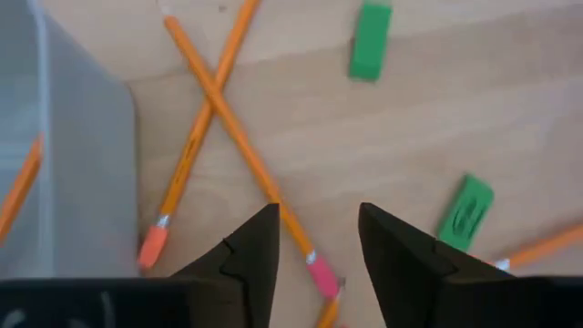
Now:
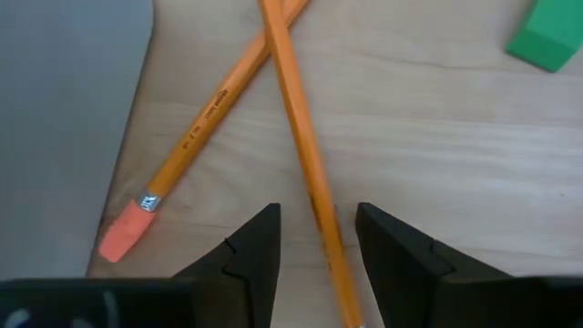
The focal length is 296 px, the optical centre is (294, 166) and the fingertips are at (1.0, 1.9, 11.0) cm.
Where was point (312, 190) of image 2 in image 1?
[264, 186]
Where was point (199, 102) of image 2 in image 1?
[179, 150]
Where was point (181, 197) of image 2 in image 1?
[183, 213]
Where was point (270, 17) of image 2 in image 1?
[208, 88]
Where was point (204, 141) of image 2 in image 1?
[188, 174]
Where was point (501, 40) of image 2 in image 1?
[344, 70]
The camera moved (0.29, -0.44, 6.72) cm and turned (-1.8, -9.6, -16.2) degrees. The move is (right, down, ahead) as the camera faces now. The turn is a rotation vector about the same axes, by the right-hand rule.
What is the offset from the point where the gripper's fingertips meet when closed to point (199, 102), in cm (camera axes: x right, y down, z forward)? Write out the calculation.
Same point in image 1: (179, 150)
Lens distortion: small
Corrected for the turn = (179, 150) rotated by (1.8, 9.6, 16.2) degrees = (242, 118)
Parallax in x = 242 - 199 = 43 px
Pixels from centre = 242 - 294 = -52 px
Depth = (focal length * move right - pixels from centre * move ahead) / parallax = (296 * 0.29 - (-52) * 6.72) / 43 = (85.84 - (-349.44)) / 43 = 435.28 / 43 = 10.1 cm
Right of the camera = (x - centre x) * depth / focal length = (199 - 294) * 10.1 / 296 = -3.2 cm
Down from the camera = (y - centre y) * depth / focal length = (102 - 166) * 10.1 / 296 = -2.2 cm
Offset = (right, down, depth) - fingertips = (-3.2, -2.2, 10.1) - (1.0, 1.9, 11.0) = (-4.2, -4.1, -0.9) cm
Would the fingertips close on that exact spot? no
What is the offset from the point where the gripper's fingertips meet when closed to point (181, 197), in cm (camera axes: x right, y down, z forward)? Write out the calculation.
Same point in image 1: (183, 213)
Lens distortion: small
Corrected for the turn = (183, 213) rotated by (1.8, 9.6, 16.2) degrees = (230, 177)
Parallax in x = 230 - 181 = 49 px
Pixels from centre = 230 - 294 = -64 px
Depth = (focal length * move right - pixels from centre * move ahead) / parallax = (296 * 0.29 - (-64) * 6.72) / 49 = (85.84 - (-430.08)) / 49 = 515.92 / 49 = 10.5 cm
Right of the camera = (x - centre x) * depth / focal length = (181 - 294) * 10.5 / 296 = -4.0 cm
Down from the camera = (y - centre y) * depth / focal length = (197 - 166) * 10.5 / 296 = 1.1 cm
Offset = (right, down, depth) - fingertips = (-4.0, 1.1, 10.5) - (1.0, 1.9, 11.0) = (-5.0, -0.8, -0.5) cm
Would the fingertips close on that exact spot? no
